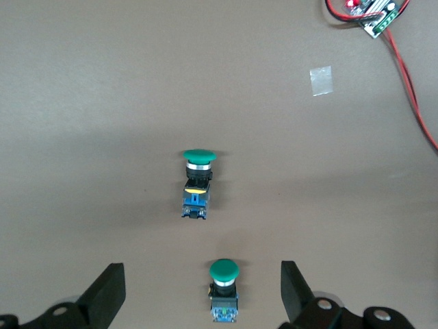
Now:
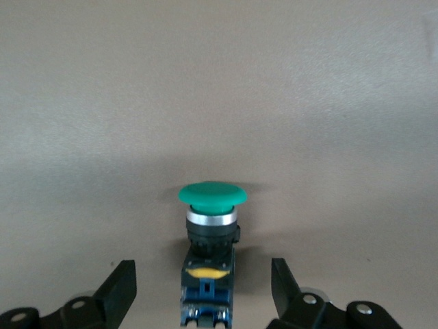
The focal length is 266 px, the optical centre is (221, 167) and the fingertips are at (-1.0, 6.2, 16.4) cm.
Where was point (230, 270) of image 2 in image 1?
[206, 191]
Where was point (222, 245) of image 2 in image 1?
[203, 179]
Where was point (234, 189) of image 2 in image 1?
[210, 153]
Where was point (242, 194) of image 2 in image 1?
[214, 155]
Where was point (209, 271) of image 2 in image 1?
[196, 190]
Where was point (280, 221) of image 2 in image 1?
[234, 171]
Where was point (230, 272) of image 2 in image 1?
[206, 192]
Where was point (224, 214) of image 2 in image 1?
[205, 165]
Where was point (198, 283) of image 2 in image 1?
[190, 196]
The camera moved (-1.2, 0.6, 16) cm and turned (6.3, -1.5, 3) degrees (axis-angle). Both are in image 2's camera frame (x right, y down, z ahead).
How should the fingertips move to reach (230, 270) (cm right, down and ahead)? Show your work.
In image 1: (206, 191)
Lens distortion: small
With the camera's turn undone = (206, 191) rotated by (-6.3, 1.5, -3) degrees = (215, 221)
Disparity in y = 221 - 270 = -49 px
Pixels from centre = 221 - 167 = 54 px
Depth = (focal length · move down - pixels from centre · move ahead) / disparity = (266 · 0.6 - 54 · 16) / (-49) = (159.6 - 864) / (-49) = -704.4 / (-49) = 14.4 cm
Right of the camera = (x - centre x) · depth / focal length = (230 - 221) · 14.4 / 266 = 0.5 cm
Down from the camera = (y - centre y) · depth / focal length = (270 - 167) · 14.4 / 266 = 5.6 cm
Offset = (right, down, depth) - fingertips = (0.5, 5.6, 14.4) - (-1.0, 6.2, 16.4) = (1.5, -0.6, -2.0) cm
Between the fingers? yes
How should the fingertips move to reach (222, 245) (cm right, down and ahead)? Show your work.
In image 1: (203, 179)
Lens distortion: small
With the camera's turn undone = (203, 179) rotated by (-6.3, 1.5, -3) degrees = (211, 209)
Disparity in y = 209 - 245 = -36 px
Pixels from centre = 209 - 167 = 42 px
Depth = (focal length · move down - pixels from centre · move ahead) / disparity = (266 · 0.6 - 42 · 16) / (-36) = (159.6 - 672) / (-36) = -512.4 / (-36) = 14.2 cm
Right of the camera = (x - centre x) · depth / focal length = (222 - 221) · 14.2 / 266 = 0.1 cm
Down from the camera = (y - centre y) · depth / focal length = (245 - 167) · 14.2 / 266 = 4.2 cm
Offset = (right, down, depth) - fingertips = (0.1, 4.2, 14.2) - (-1.0, 6.2, 16.4) = (1.1, -2.0, -2.2) cm
Between the fingers? no
